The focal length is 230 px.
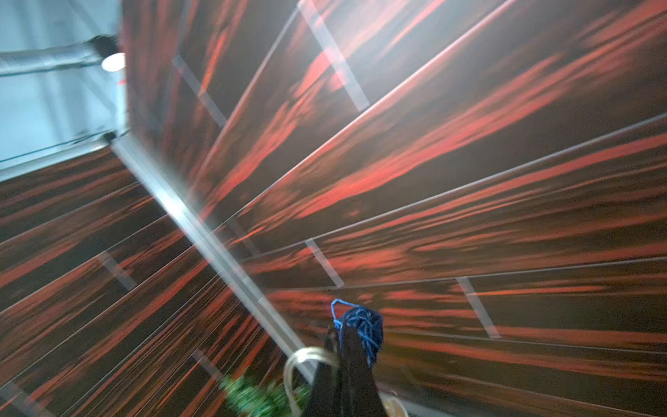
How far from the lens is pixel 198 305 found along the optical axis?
27.82 inches

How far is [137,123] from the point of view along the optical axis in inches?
22.54

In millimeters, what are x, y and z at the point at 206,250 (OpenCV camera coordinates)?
(-419, 131, 747)

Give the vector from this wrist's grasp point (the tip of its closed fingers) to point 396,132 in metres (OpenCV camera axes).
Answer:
(0.061, -0.123, 0.148)

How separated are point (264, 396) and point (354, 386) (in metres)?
0.306

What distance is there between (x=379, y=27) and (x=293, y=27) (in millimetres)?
94

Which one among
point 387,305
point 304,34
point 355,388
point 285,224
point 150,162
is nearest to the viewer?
point 355,388

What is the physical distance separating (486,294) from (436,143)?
19.8 centimetres

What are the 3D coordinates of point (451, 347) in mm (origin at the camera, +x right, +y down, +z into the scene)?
(191, 220, 392)

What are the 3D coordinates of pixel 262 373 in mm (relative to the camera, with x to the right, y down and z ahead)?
(-250, 515, 771)

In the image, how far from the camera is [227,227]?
61.7 centimetres

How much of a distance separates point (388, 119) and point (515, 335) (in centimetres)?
31.1

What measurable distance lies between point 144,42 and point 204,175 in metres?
0.234

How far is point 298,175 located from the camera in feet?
1.166

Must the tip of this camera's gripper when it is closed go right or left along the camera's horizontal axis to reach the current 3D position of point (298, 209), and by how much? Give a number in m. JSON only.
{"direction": "left", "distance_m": 0.067}

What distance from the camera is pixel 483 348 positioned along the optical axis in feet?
1.153

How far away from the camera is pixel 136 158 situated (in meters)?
0.680

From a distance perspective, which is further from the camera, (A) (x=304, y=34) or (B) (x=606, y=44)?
(A) (x=304, y=34)

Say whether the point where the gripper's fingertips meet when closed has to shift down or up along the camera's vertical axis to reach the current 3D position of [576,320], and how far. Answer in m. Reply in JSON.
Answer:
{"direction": "down", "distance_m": 0.066}

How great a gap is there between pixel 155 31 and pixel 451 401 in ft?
2.702

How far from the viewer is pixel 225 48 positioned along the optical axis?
11.76 inches

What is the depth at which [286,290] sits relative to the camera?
2.062ft

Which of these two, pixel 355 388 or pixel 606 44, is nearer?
pixel 355 388

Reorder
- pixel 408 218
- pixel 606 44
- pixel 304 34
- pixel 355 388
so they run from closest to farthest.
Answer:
1. pixel 355 388
2. pixel 606 44
3. pixel 304 34
4. pixel 408 218

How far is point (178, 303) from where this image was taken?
0.676 meters

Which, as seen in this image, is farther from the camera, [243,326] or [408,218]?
[243,326]

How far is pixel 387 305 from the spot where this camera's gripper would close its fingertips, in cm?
35.3
